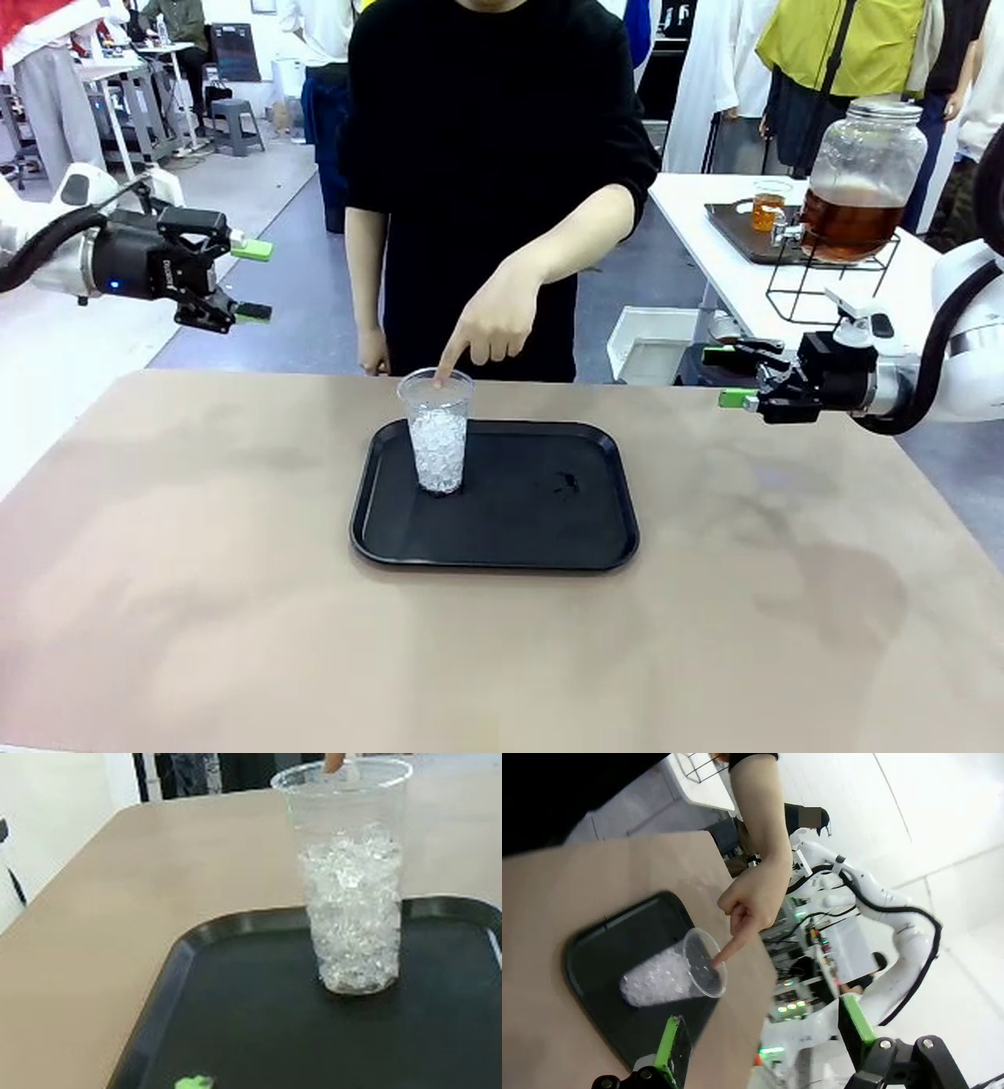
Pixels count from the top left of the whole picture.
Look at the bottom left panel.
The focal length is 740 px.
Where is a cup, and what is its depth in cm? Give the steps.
Position in the image: (352, 878)
Opposite edges: (344, 760), (344, 994)
Apparent size = 994 - 760 = 234 px
Actual size: about 15.1 cm
Depth = focal length * actual size / apparent size = 740 * 15.1 / 234 = 47.8 cm
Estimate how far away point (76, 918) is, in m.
0.661
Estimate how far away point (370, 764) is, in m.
0.468
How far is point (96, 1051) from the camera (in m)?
0.444
